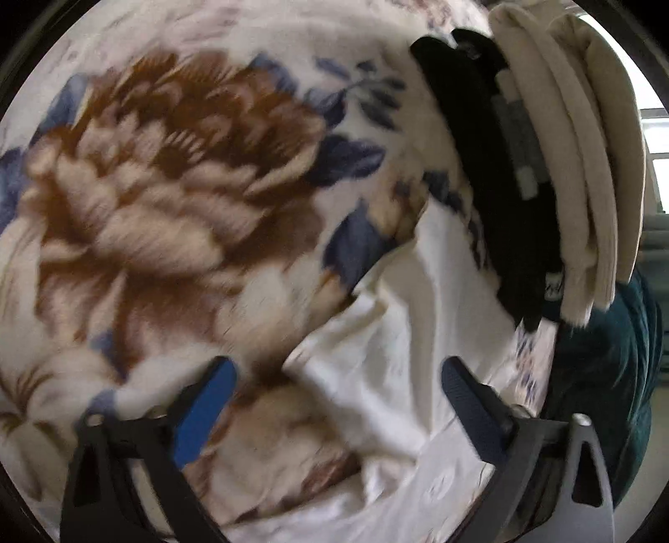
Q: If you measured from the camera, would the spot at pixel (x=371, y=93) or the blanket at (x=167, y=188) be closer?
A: the blanket at (x=167, y=188)
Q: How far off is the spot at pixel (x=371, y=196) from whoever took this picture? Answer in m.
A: about 0.140 metres
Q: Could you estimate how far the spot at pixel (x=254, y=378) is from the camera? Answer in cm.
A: about 11.2 centimetres
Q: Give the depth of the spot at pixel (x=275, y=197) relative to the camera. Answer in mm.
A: about 115 millimetres
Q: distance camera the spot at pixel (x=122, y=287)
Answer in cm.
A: about 7.8 centimetres
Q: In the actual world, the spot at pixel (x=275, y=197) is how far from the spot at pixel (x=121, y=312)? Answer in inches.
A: about 3.5 inches
